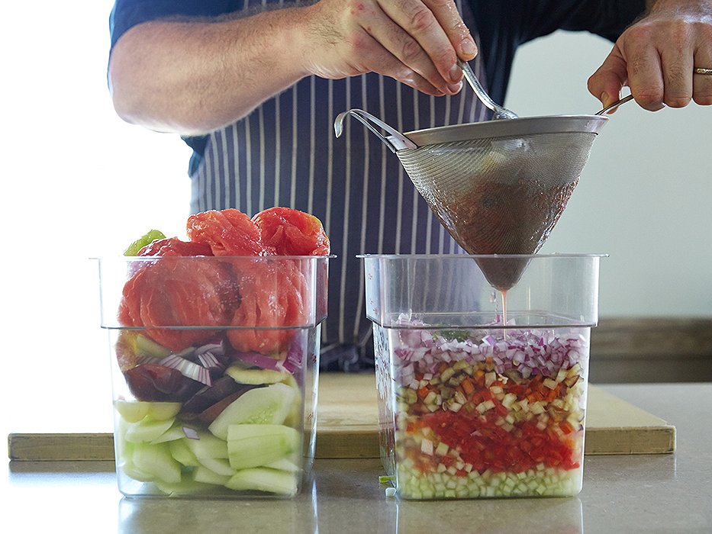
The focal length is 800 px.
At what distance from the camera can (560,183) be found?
76 cm

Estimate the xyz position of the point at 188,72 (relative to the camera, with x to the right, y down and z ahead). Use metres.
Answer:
(-0.25, -0.30, 1.21)

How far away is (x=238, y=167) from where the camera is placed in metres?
1.38

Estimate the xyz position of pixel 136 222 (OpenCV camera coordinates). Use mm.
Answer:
(-680, -138, 2461)

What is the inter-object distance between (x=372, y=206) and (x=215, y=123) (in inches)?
11.6

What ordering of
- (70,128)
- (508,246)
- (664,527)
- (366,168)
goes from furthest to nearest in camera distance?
1. (70,128)
2. (366,168)
3. (508,246)
4. (664,527)

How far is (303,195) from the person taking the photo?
136 centimetres

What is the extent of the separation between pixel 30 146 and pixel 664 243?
200 centimetres

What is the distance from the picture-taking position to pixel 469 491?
0.64 m

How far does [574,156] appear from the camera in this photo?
0.75 m

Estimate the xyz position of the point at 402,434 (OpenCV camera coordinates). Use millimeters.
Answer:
(36, 131, 626)

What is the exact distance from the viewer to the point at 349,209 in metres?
1.36

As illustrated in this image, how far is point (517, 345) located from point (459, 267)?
0.08m

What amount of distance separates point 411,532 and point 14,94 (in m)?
2.29

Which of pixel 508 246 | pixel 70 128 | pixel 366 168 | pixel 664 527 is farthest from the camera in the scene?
pixel 70 128

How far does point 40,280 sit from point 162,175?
50 cm

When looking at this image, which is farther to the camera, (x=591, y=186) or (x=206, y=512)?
(x=591, y=186)

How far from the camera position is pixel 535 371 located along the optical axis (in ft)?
2.06

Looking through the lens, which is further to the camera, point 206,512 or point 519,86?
point 519,86

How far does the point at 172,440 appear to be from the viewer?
0.61 metres

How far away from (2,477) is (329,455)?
31cm

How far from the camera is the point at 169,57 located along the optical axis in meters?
1.22

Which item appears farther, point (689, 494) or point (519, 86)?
point (519, 86)
